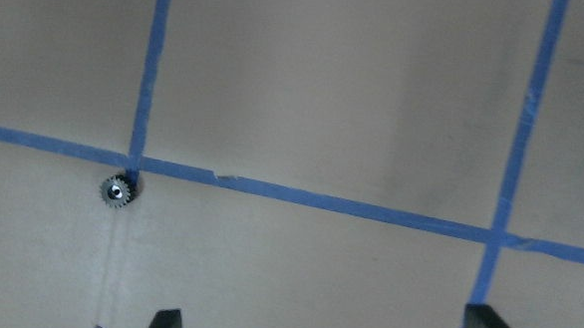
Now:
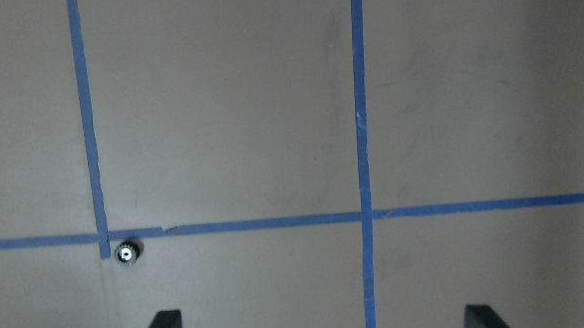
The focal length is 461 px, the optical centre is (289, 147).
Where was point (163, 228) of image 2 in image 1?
[215, 174]
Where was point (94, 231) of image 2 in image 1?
[124, 151]
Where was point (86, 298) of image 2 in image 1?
[84, 237]
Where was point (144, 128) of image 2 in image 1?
[231, 28]
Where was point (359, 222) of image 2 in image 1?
[481, 244]
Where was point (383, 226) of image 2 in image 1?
[512, 260]
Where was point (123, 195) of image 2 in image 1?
[175, 113]
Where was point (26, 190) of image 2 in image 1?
[51, 70]
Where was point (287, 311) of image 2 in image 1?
out of view
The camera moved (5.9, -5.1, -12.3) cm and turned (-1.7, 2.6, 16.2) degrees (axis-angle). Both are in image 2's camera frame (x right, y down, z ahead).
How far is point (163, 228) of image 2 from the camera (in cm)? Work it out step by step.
In image 1: (215, 174)
Lens distortion: small
With the camera's turn undone = (215, 174) rotated by (1.7, -2.6, -16.2) degrees = (202, 183)
Shift in y = 183 − 228 = -45 px
Pixels from centre = 183 − 147 = 36 px
Depth = (focal length × move down − pixels from centre × move ahead) ÷ shift = (461 × (-5.1) − 36 × (-12.3)) ÷ (-45) = (-2351.1 − (-442.8)) ÷ (-45) = -1908.3 ÷ (-45) = 42.4 cm
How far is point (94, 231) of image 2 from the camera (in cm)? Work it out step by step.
In image 1: (124, 151)
Lens distortion: small
With the camera's turn undone = (124, 151) rotated by (1.7, -2.6, -16.2) degrees = (106, 187)
Shift in y = 187 − 231 = -44 px
Pixels from centre = 187 − 147 = 40 px
Depth = (focal length × move down − pixels from centre × move ahead) ÷ shift = (461 × (-5.1) − 40 × (-12.3)) ÷ (-44) = (-2351.1 − (-492)) ÷ (-44) = -1859.1 ÷ (-44) = 42.3 cm
